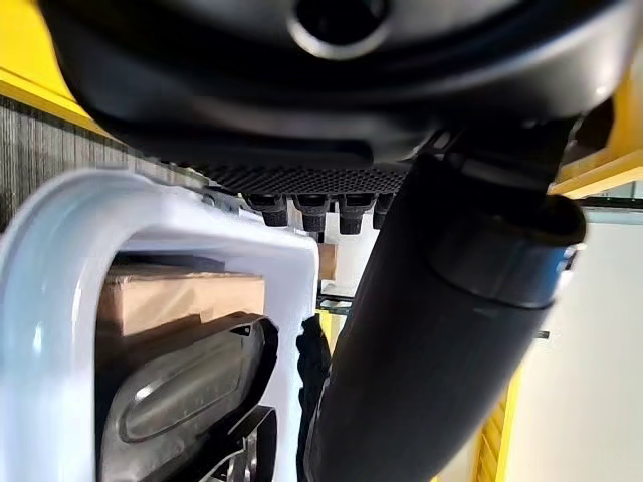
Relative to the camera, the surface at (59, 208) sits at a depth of 10.8 cm.
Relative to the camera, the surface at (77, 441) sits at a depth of 10.7 cm.
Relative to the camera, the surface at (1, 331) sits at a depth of 9.5 cm.
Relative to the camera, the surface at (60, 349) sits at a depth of 10.3 cm.
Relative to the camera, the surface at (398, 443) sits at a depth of 7.0 cm.
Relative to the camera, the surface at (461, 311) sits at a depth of 5.4 cm.
